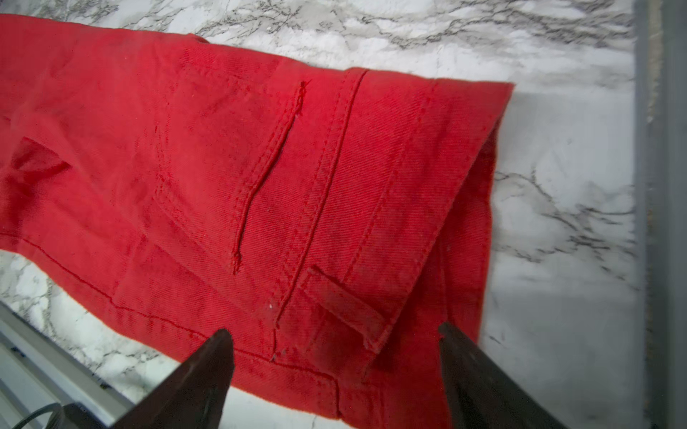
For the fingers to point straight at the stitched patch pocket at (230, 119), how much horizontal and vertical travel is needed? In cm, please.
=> 7.4 cm left, 6.5 cm up
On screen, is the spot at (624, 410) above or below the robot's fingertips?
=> below
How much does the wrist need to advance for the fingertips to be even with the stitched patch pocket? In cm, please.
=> 11.1 cm
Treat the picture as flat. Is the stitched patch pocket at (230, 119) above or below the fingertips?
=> above
